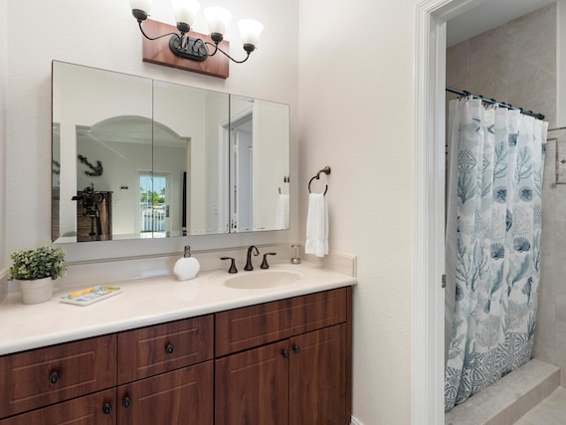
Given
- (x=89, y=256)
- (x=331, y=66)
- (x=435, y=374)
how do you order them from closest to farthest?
(x=435, y=374), (x=89, y=256), (x=331, y=66)

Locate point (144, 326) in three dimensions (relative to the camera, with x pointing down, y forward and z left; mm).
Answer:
(400, 1071, 483)

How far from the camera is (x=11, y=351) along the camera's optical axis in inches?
34.8

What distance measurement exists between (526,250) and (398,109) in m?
1.47

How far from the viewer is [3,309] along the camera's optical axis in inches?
45.5

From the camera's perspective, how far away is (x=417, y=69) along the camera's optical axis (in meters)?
1.27

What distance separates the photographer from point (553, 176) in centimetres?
210

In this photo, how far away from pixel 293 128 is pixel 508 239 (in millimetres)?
1570

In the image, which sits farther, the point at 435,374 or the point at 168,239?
the point at 168,239

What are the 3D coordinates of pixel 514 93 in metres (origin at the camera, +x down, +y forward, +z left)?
(-0.92, 2.29, -1.78)

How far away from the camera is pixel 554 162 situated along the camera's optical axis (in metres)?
2.09

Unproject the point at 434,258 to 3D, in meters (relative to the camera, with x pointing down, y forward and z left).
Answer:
(0.19, 1.26, -0.63)

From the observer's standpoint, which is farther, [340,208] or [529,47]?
[529,47]

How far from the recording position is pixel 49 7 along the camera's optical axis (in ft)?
4.60

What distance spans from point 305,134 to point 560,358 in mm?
2345

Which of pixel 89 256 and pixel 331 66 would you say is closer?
pixel 89 256

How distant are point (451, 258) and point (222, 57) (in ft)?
5.77

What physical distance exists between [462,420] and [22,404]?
1.91 meters

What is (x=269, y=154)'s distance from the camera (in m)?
1.93

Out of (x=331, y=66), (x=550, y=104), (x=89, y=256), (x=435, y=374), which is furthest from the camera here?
(x=550, y=104)

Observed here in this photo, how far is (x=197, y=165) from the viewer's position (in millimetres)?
1709

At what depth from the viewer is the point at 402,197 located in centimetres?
135

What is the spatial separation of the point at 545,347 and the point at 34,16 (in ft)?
11.8
